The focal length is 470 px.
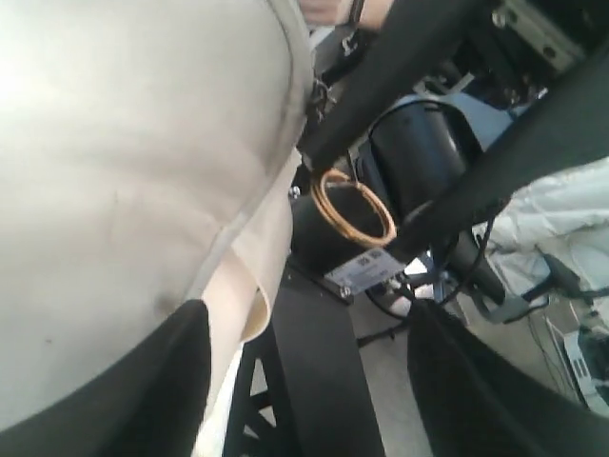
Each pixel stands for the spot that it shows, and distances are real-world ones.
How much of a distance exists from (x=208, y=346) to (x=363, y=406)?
28.6 cm

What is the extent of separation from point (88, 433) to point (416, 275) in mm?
418

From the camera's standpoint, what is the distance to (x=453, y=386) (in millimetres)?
89

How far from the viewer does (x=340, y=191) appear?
35.4 centimetres

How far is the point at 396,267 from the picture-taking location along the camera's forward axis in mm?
382

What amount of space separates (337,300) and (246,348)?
0.10 meters

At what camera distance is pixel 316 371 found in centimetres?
34.1

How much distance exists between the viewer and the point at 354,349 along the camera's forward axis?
1.264 ft

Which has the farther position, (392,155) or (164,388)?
(392,155)

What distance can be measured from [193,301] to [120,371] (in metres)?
0.03

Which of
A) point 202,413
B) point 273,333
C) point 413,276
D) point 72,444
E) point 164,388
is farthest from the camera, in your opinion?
point 413,276

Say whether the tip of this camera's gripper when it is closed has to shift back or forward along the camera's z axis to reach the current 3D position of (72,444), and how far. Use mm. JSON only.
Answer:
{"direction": "back", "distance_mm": 58}

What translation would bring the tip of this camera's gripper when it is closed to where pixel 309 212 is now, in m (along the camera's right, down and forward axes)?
(0.004, -0.027, 0.255)

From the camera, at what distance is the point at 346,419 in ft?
1.12

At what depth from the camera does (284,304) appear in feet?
1.15

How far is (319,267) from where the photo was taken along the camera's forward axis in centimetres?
38.1

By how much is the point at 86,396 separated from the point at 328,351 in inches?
11.86

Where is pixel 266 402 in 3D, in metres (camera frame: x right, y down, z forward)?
(-0.024, 0.132, 0.319)

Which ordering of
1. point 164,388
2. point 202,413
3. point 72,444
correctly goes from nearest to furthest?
point 72,444, point 164,388, point 202,413

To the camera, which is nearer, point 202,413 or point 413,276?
point 202,413

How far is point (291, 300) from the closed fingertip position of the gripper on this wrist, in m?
0.24

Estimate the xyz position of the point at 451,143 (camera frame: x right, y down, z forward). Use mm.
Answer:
(102, -44, 324)

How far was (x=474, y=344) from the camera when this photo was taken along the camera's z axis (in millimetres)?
92

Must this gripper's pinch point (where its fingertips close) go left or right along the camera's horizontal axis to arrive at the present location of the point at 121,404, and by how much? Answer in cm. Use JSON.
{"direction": "left", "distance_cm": 2.9}

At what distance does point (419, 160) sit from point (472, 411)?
0.26 m

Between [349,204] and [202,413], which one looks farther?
[349,204]

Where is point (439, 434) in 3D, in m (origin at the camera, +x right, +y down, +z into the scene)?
(0.028, 0.047, 0.098)
